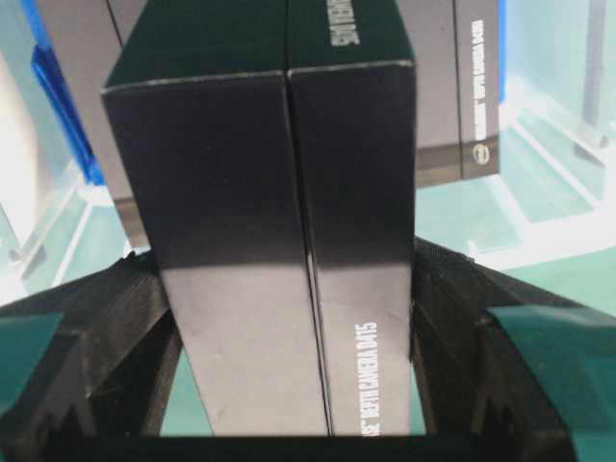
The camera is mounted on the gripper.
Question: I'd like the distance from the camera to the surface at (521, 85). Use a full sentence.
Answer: The estimated depth of the surface at (521, 85) from the camera is 384 millimeters.

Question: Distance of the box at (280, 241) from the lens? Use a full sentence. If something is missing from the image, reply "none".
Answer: Judging by eye, the box at (280, 241) is 120 millimeters from the camera.

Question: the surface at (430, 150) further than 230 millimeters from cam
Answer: yes

